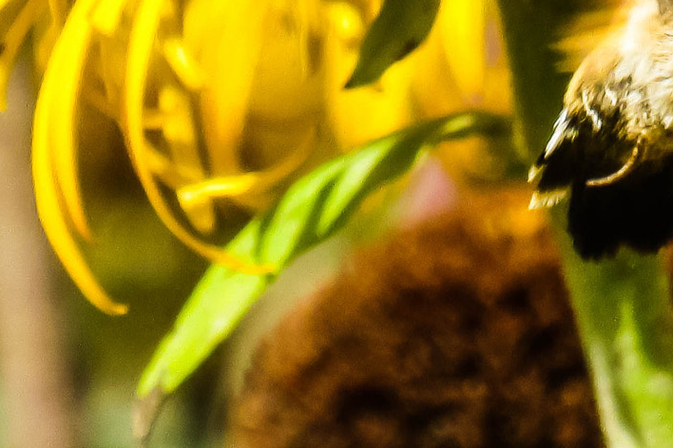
> How far does the green leaf @ (288, 244) lie from the point of view of this shot, in cm? Return JSON.
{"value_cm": 22.4}
> How much distance separates the camera from the spot at pixel (433, 411), in cm? Return JSON.
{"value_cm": 29.4}
> Depth of the spot at pixel (535, 268) from the viewer, in cm? Return JSON.
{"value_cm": 29.1}
> Can you measure the spot at pixel (535, 268) to the green leaf @ (288, 244), in cm? Return JSON.
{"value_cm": 7.0}
